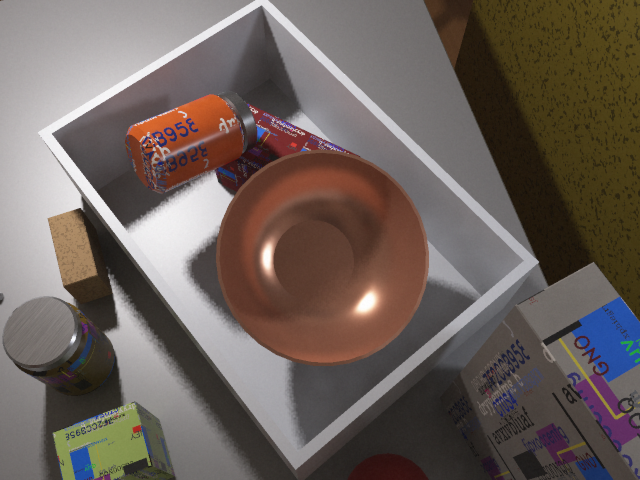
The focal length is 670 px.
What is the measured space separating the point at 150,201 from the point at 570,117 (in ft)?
1.797

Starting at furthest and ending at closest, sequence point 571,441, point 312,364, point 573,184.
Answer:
point 573,184, point 312,364, point 571,441

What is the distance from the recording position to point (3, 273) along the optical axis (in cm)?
68.3

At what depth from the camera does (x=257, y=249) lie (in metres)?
0.611

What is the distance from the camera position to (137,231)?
0.699m

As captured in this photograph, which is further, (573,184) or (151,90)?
(573,184)

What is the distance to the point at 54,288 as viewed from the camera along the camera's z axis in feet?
2.217

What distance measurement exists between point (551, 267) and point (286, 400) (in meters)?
0.579

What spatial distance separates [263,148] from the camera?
658 mm

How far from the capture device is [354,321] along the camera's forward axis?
0.611 meters

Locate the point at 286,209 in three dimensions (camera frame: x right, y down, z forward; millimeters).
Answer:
(-31, -28, 620)

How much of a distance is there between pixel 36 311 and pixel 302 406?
249 mm

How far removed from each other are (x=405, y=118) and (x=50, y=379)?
1.505 feet

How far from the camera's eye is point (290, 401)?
62.5 cm

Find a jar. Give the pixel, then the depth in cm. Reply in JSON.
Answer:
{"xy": [58, 346], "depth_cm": 54.2}

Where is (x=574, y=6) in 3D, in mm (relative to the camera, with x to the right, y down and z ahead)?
(307, -281, 803)

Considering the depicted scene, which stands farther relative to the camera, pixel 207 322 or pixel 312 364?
pixel 207 322

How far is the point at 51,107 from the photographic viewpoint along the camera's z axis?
0.767 metres
